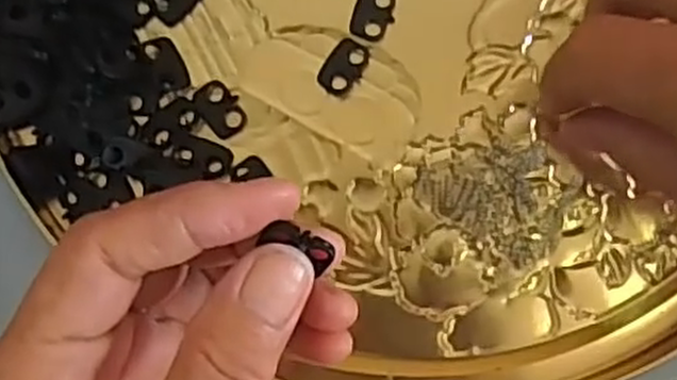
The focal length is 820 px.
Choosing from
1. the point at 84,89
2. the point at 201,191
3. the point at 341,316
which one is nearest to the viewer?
the point at 201,191

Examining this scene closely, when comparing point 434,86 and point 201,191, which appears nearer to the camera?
point 201,191

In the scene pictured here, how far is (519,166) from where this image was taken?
0.882 ft

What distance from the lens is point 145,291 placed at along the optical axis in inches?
8.20

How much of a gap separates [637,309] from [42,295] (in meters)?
0.182

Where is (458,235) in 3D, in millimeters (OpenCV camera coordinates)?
(39, 15, 268)

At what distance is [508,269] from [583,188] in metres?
0.037

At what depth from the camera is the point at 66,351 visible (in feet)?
0.616

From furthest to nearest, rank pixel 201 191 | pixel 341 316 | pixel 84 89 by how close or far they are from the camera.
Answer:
pixel 84 89, pixel 341 316, pixel 201 191

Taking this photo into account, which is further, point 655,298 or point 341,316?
point 655,298

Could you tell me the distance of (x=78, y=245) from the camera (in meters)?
0.187

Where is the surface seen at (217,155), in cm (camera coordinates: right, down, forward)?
(-3.9, -1.1, 27.1)

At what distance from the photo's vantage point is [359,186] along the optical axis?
0.884 feet

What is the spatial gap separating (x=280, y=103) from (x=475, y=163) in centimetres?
6.7

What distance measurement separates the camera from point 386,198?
269 millimetres

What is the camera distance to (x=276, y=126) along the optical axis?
0.273 m

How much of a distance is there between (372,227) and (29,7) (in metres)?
0.131

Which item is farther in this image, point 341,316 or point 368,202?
point 368,202

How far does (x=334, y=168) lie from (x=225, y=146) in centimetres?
3.7

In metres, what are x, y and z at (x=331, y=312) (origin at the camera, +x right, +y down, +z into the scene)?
(-0.002, 0.032, 0.215)

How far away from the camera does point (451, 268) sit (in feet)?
0.876

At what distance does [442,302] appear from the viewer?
0.875 ft
